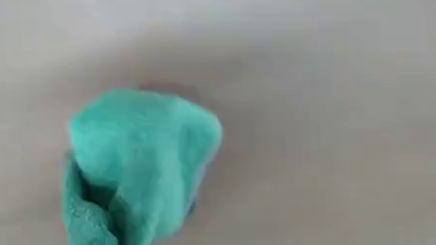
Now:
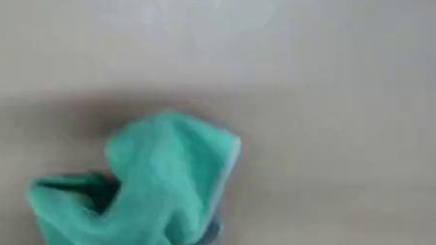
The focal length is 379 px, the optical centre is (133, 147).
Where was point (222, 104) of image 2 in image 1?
[36, 117]
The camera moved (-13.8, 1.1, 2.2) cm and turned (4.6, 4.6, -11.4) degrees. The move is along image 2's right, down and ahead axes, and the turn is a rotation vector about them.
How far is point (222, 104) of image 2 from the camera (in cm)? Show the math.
In image 1: (36, 117)
Lens distortion: small
Corrected for the turn = (36, 117) rotated by (-4.6, -4.6, 11.4) degrees = (9, 125)
Disparity in x = 9 − 222 = -213 px
Pixels from centre = 9 − 133 = -124 px
Depth = (focal length × move right − pixels from centre × move ahead) ÷ disparity = (379 × (-13.8) − (-124) × 2.2) ÷ (-213) = (-5230.2 − (-272.8)) ÷ (-213) = -4957.4 ÷ (-213) = 23.3 cm
